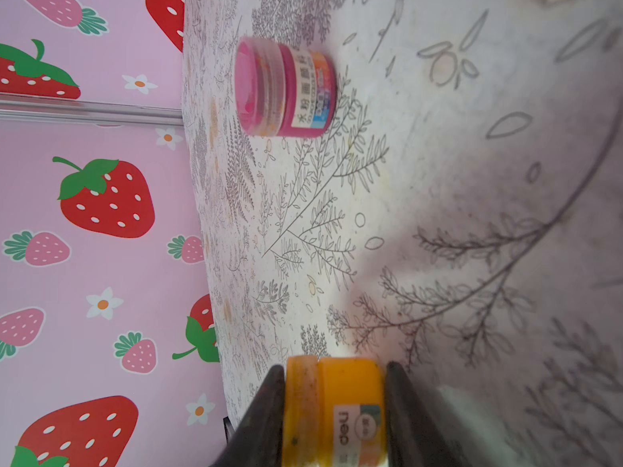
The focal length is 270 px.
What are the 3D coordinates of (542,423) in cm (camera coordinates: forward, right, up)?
(5.7, 5.3, -4.0)

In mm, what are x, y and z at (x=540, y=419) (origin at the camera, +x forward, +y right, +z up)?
(58, 53, -40)

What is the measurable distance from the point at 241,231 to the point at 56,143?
619 millimetres

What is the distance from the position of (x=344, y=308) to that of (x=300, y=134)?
77mm

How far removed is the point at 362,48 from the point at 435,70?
0.036 m

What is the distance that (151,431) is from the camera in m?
0.626

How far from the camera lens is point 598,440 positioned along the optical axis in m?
0.049

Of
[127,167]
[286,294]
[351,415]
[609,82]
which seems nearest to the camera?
[609,82]

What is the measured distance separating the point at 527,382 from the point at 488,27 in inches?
3.08

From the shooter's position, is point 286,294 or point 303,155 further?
point 286,294

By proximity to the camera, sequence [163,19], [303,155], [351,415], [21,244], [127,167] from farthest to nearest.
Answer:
[127,167] > [21,244] > [163,19] > [303,155] > [351,415]

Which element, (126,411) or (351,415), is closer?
(351,415)

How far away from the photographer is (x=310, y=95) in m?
0.105

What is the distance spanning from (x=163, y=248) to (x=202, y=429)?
41.5 centimetres

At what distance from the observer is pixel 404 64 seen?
8.0cm

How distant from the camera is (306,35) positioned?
0.128 meters

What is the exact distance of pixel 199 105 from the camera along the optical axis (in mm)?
445

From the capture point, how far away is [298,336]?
18.4cm

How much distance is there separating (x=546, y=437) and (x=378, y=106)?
3.79 inches

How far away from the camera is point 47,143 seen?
2.062 feet

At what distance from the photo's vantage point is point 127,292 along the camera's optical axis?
2.119 ft

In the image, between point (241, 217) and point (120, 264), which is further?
point (120, 264)

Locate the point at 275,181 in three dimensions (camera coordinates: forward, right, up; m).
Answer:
(0.188, -0.024, 0.034)
